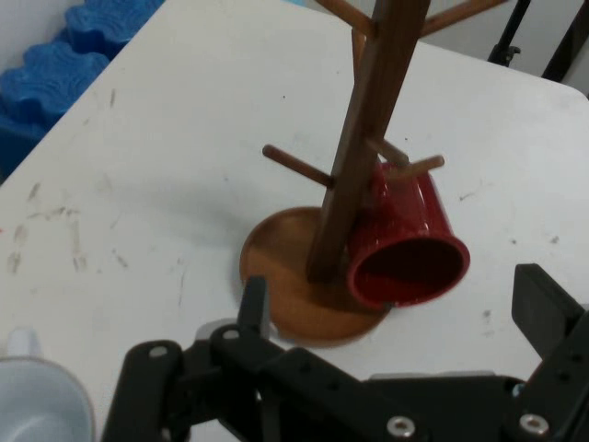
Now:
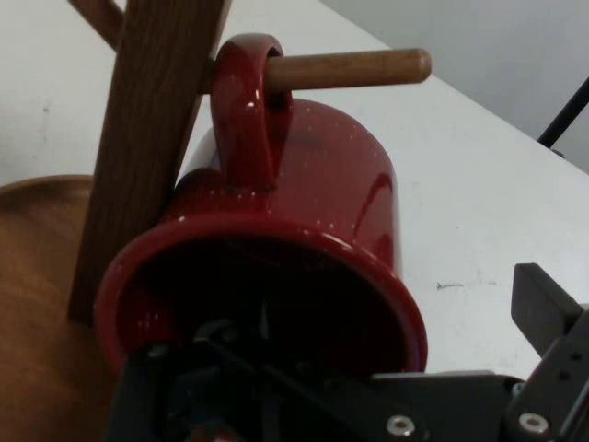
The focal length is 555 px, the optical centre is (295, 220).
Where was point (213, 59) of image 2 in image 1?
[366, 181]
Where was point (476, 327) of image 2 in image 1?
[487, 215]
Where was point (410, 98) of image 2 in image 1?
hidden
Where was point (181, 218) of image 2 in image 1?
[377, 242]
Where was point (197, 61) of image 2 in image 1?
[365, 188]
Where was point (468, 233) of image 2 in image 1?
[469, 157]
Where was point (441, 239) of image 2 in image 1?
[454, 169]
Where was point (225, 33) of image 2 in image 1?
[278, 74]
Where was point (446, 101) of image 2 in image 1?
[429, 59]
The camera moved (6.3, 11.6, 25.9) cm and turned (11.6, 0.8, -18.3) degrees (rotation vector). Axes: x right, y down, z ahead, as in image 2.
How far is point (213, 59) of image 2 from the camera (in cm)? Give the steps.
Same point in image 1: (366, 181)
Lens distortion: small
With the camera's turn undone = (366, 181) rotated by (-11.6, -0.8, 18.3) degrees = (350, 315)
Parallax in y = 315 - 59 = 256 px
Pixels from centre = 315 - 220 = 95 px
Depth = (focal length · move down - pixels from centre · move ahead) / parallax = (555 · 11.6 - 95 · 25.9) / 256 = (6438 - 2460.5) / 256 = 3977.5 / 256 = 15.5 cm
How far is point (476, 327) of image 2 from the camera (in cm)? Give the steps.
Same point in image 1: (487, 215)
Lens distortion: small
With the camera's turn undone = (487, 215) rotated by (-11.6, -0.8, 18.3) degrees = (458, 388)
Parallax in y = 388 - 327 = 61 px
Pixels from centre = 388 - 220 = 168 px
Depth = (focal length · move down - pixels from centre · move ahead) / parallax = (555 · 11.6 - 168 · 25.9) / 61 = (6438 - 4351.2) / 61 = 2086.8 / 61 = 34.2 cm
